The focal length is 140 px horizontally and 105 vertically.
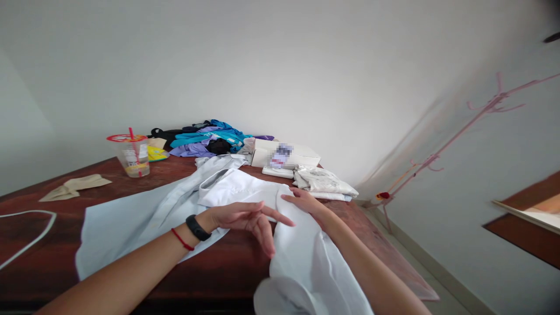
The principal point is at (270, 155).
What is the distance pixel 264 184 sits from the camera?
50.2cm

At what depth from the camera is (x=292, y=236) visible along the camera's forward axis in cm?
32.4

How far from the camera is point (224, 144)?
29.31 inches

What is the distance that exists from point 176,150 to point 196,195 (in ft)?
1.31

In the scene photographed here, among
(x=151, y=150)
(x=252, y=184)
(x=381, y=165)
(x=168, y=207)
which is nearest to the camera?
(x=168, y=207)

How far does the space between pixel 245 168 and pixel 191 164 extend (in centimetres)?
24.7

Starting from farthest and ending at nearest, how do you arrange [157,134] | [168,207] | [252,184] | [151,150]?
1. [157,134]
2. [151,150]
3. [252,184]
4. [168,207]

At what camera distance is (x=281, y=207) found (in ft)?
1.30

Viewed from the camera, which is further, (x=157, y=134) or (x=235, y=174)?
(x=157, y=134)

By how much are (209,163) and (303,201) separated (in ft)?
1.41

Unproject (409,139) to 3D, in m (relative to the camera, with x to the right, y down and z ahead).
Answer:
(1.196, -0.179, 1.164)

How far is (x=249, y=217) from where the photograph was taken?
0.28 metres

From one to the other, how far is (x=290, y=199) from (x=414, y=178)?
1392 millimetres

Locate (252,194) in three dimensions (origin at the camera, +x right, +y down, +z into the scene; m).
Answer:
(-0.062, 0.164, 0.436)

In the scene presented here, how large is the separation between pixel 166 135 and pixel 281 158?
648mm

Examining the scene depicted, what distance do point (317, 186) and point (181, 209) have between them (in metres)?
0.42

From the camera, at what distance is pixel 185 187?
15.87 inches

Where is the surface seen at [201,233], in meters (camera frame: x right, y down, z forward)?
(-0.130, 0.191, 0.252)

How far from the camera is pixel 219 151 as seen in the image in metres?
0.73

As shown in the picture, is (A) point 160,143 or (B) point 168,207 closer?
(B) point 168,207

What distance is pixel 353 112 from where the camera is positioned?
1.05 metres

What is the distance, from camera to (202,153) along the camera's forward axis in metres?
0.69
